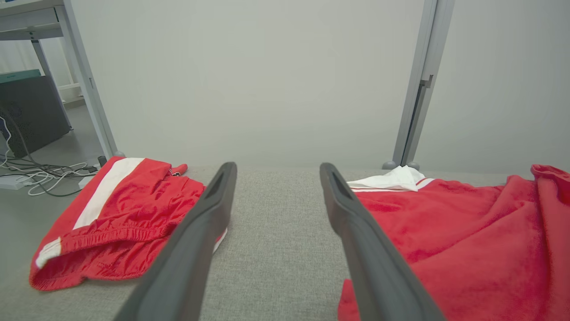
The distance from the camera to point [445, 202] is 289 millimetres.
When point [141, 189] and point [402, 118] are compared by distance to the camera, the closer is point [141, 189].
In this photo, of point [295, 257] and point [476, 41], the one closer to the camera is point [295, 257].
The camera is separated from point [348, 128] by 652 millimetres.
The camera depth at point [354, 35] is 547 millimetres.
From point [348, 128] to point [402, 118] it is 153 millimetres.
A string stretched from point [354, 35] to point [141, 189] would measure 574 millimetres.
